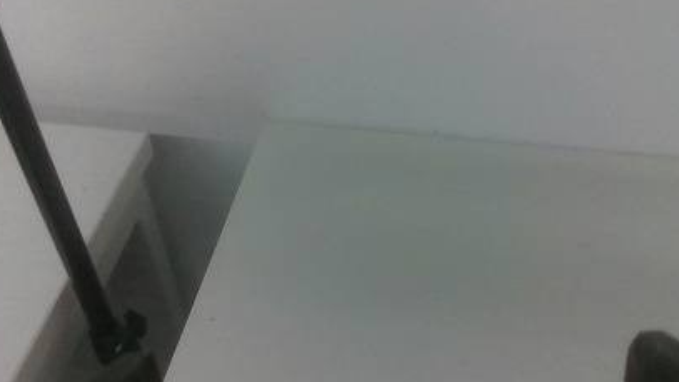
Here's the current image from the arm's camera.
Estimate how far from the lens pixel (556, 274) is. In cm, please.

56.5cm

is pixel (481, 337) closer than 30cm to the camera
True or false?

false

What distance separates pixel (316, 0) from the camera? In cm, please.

62.2cm

